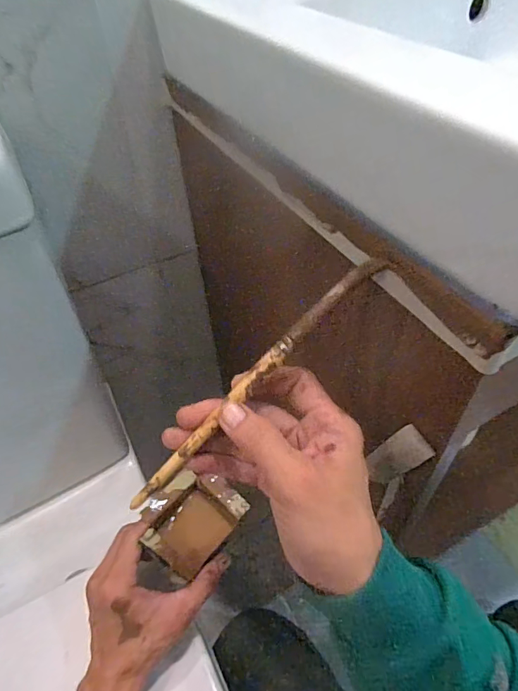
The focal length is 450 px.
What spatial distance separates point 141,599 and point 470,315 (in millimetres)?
325

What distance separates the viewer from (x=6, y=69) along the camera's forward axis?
39.7 cm

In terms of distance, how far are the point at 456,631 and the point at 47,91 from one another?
2.415ft

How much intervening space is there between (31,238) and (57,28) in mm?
215

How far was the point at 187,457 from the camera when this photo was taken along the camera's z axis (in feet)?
0.897

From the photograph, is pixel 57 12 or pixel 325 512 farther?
pixel 57 12

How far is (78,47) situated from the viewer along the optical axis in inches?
16.45

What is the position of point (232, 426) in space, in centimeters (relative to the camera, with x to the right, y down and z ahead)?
(-1.5, 4.7, 25.6)

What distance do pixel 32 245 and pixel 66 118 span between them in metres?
0.151

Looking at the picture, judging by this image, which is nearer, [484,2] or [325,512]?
[325,512]

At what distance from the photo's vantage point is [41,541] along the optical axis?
50.8cm

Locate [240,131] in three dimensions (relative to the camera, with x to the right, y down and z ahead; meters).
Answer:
(-0.015, -0.171, 0.361)

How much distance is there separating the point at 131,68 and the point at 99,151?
86 millimetres

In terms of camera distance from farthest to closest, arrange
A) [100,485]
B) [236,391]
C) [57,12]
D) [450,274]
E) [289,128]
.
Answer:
1. [100,485]
2. [57,12]
3. [289,128]
4. [236,391]
5. [450,274]

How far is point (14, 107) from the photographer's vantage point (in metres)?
0.415

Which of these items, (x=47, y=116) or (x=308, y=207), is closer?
(x=308, y=207)

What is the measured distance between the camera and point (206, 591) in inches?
14.79

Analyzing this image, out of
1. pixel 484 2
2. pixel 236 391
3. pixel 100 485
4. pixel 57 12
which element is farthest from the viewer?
pixel 100 485

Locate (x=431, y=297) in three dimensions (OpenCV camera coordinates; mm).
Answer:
(90, -25, 234)

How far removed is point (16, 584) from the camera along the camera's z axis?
0.488 meters

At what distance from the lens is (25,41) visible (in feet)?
1.297

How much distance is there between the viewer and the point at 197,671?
39.1cm

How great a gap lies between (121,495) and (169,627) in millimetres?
227
